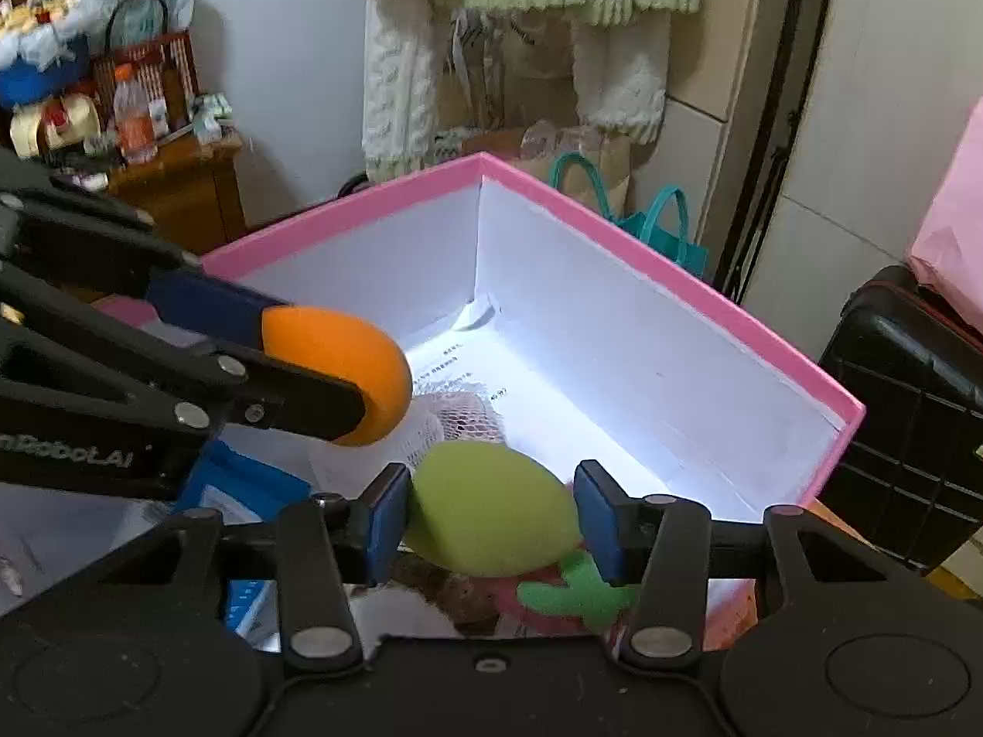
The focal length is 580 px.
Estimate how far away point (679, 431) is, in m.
0.245
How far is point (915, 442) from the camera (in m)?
0.595
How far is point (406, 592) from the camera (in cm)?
17.8
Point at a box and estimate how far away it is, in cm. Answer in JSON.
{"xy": [599, 349], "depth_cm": 26.5}
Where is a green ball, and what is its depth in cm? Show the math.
Position in the image: (488, 513)
Edge pixels: (487, 577), (505, 446)
Size in pixels = √((505 - 487)² + (577 - 446)²) = 132 px
Actual size ≈ 3.5 cm
Depth = focal length × actual size / size in pixels = 580 × 3.5 / 132 = 15.4 cm
